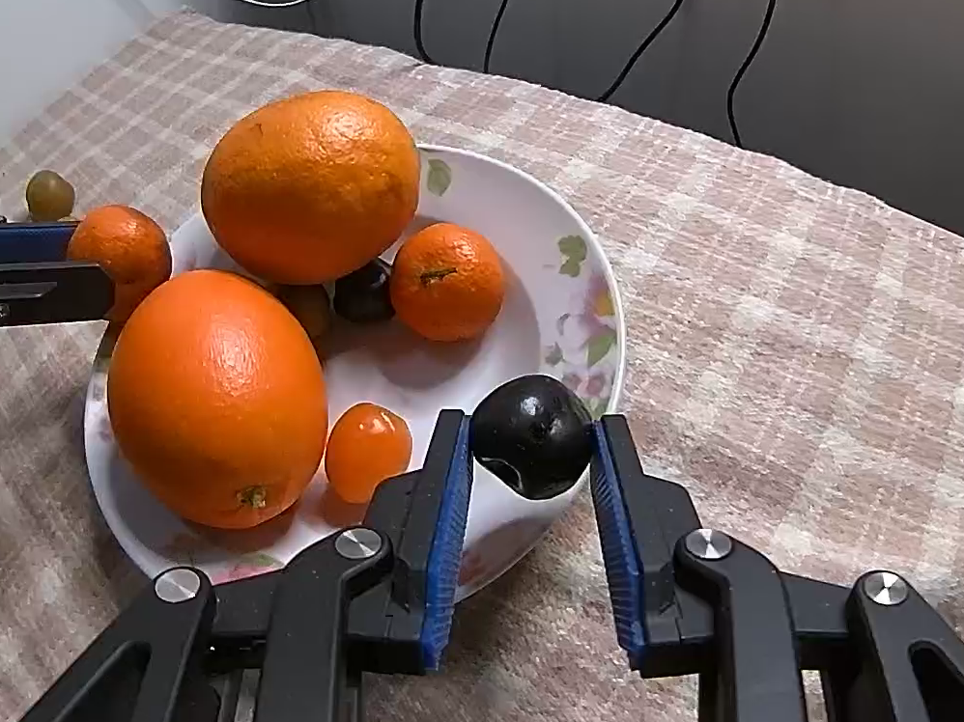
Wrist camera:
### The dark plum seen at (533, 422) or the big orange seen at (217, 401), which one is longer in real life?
the big orange

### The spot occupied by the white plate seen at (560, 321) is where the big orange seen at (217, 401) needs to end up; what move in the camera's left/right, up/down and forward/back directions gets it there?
right 8.2 centimetres; up 1.6 centimetres; forward 5.5 centimetres

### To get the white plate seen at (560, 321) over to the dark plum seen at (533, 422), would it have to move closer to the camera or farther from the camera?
closer

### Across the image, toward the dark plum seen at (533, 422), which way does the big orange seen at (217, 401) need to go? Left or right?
right

